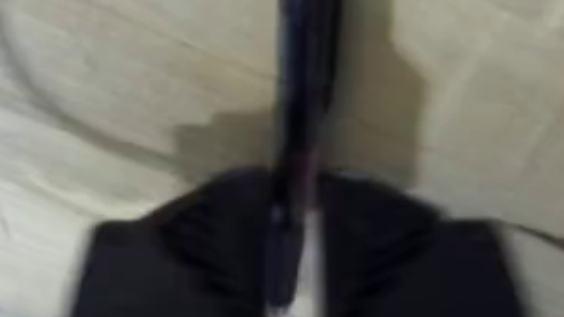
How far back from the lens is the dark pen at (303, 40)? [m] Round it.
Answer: 0.19m
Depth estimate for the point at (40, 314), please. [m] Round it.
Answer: 0.24m
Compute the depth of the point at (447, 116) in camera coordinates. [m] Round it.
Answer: 0.19m
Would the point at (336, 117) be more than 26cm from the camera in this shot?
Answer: No
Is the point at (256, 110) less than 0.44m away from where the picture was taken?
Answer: Yes
